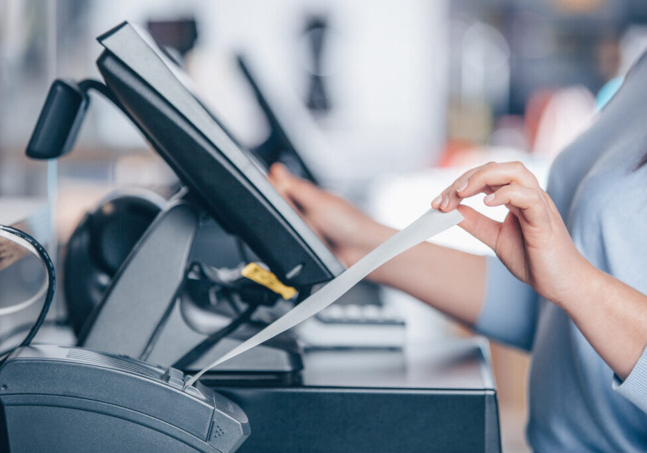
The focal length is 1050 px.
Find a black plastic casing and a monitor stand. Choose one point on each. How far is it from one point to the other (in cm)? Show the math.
Black plastic casing: pixel (210, 160), depth ≈ 92.1 cm
Monitor stand: pixel (166, 314), depth ≈ 101.3 cm
Offset in the image plane ≈ 15.2 cm
Depth offset = 101.3 - 92.1 = 9.2 cm
Straight-line distance = √(offset in the image plane² + depth offset²) = √(15.2² + 9.2²) = 17.8 cm
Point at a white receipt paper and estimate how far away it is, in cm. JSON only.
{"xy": [347, 279], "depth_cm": 88.6}
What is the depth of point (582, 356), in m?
1.10
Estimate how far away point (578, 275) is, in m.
0.92
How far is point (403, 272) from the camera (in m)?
1.23
